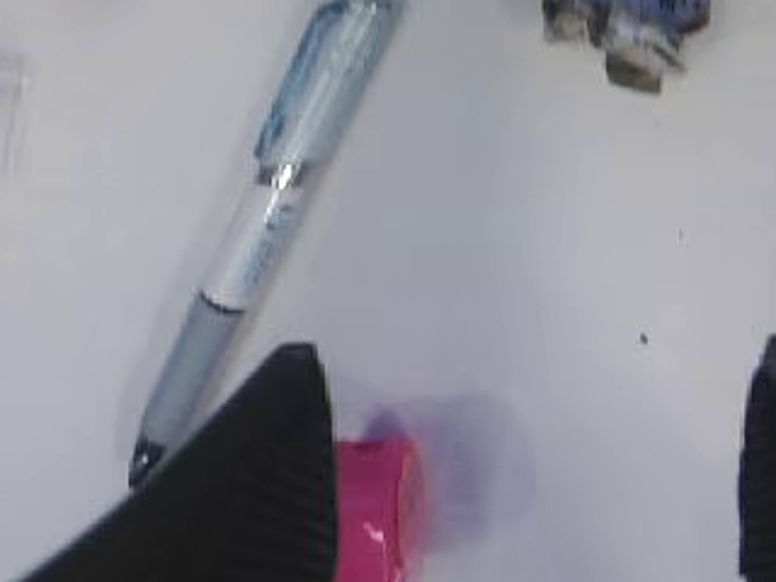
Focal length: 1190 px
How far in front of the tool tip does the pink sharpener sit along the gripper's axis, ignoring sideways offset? 10.6 centimetres
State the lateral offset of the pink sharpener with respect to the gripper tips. 3.3 centimetres left
